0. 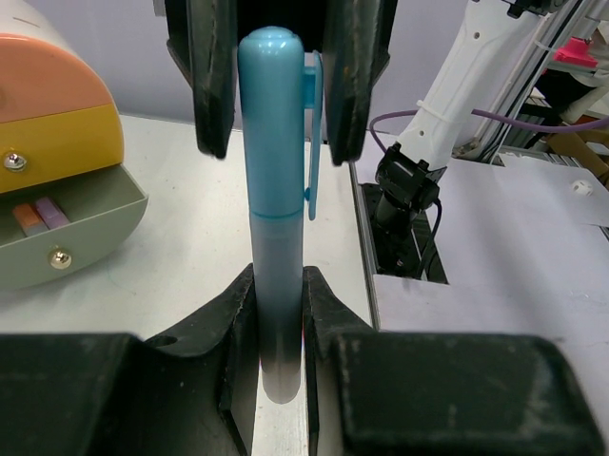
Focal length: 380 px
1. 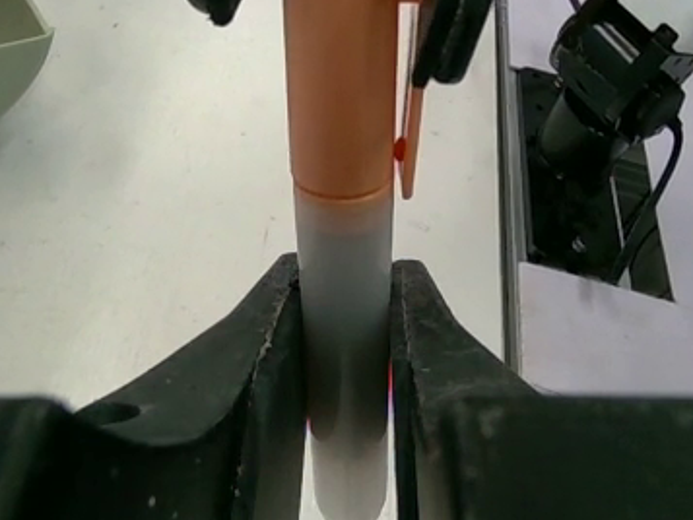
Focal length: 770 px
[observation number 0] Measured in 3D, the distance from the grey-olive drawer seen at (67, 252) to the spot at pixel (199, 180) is 10 inches.
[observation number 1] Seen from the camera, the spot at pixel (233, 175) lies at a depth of 20 inches.
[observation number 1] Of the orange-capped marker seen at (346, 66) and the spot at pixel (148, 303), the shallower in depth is the orange-capped marker seen at (346, 66).
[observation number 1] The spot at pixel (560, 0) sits 28 inches from the camera.
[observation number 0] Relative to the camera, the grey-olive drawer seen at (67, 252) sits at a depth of 16 inches.
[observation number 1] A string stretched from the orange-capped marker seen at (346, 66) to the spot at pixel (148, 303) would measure 14 inches.
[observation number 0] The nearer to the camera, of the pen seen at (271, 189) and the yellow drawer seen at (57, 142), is the pen.
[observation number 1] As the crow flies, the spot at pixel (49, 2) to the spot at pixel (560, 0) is 18 inches.
